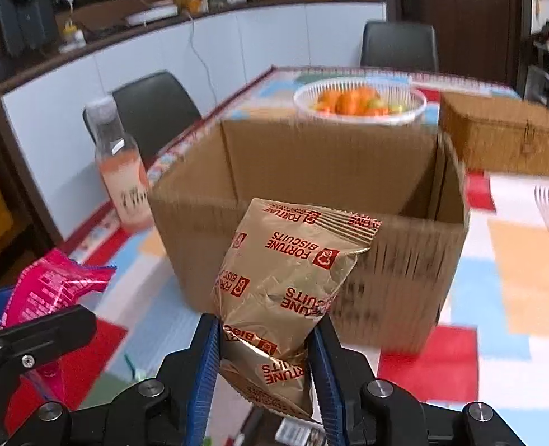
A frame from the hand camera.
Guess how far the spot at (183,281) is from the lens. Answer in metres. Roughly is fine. I'd say 0.31 metres.
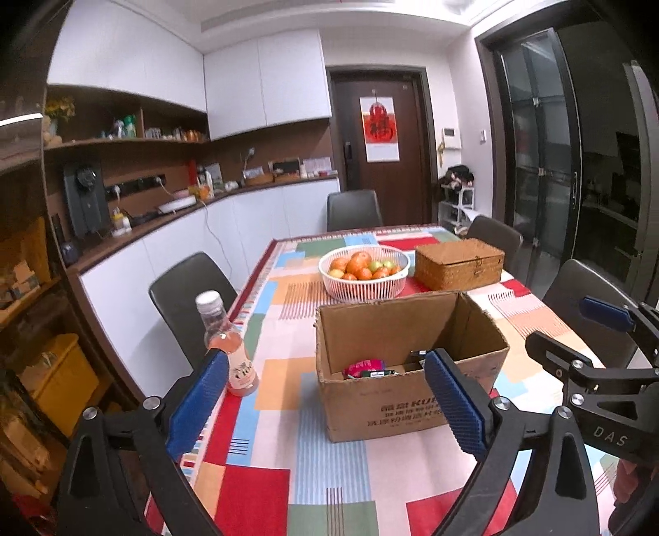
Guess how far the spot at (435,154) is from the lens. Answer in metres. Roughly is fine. I'd say 2.06 metres.
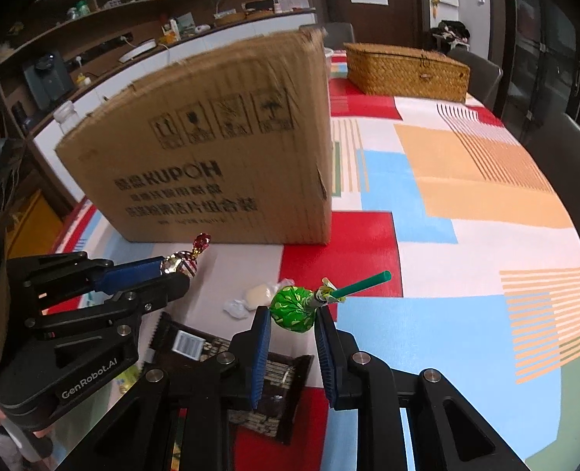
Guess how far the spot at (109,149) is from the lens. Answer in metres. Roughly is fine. I'd say 0.13 metres.
